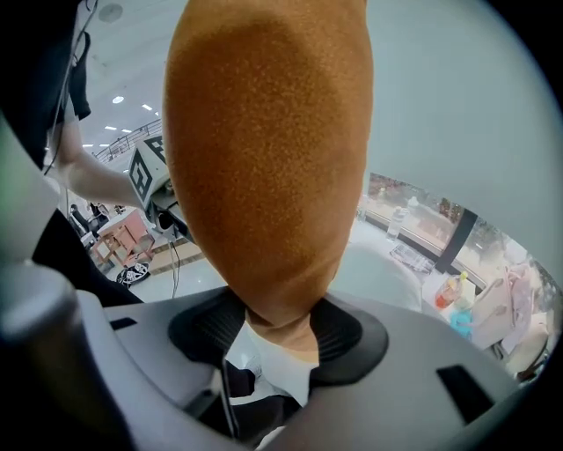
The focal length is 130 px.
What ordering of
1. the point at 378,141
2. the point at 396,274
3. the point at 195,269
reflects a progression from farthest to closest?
1. the point at 195,269
2. the point at 378,141
3. the point at 396,274

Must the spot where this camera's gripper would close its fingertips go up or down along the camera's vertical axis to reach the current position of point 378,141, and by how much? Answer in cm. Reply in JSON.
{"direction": "up", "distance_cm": 54.7}

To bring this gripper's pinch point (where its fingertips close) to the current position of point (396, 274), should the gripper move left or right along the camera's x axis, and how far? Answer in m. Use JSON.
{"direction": "right", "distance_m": 0.505}

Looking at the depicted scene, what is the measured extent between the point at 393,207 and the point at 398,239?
1.038 feet

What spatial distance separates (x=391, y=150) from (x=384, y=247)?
0.575m

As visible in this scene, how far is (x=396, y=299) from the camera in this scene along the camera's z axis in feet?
1.321

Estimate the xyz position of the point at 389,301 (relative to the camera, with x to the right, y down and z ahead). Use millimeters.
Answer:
(447, 325, 411)

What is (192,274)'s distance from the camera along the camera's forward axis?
1.247 metres

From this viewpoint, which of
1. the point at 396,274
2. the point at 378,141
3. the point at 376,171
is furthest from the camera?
the point at 376,171

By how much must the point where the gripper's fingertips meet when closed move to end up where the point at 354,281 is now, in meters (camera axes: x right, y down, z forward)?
(0.346, 0.215, 0.430)

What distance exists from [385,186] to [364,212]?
12.42 inches

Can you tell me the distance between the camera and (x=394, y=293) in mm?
411

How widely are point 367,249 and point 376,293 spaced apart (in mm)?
222

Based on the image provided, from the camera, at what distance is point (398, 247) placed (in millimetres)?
643

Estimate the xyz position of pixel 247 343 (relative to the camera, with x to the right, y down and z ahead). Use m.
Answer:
(-0.189, 0.680, 0.583)

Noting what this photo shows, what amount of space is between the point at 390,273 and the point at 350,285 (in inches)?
7.41

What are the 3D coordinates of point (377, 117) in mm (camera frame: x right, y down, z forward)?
(568, -621, 552)

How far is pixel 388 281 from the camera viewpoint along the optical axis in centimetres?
45.1

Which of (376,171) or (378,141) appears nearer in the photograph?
(378,141)

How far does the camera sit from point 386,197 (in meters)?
0.916

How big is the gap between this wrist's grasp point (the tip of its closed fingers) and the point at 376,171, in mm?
951

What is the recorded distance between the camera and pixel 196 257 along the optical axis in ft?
4.621

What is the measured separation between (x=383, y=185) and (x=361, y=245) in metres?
0.658

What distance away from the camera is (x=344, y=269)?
0.639 metres

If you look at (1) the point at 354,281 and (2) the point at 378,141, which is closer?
(1) the point at 354,281

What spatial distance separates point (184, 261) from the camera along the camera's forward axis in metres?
1.351
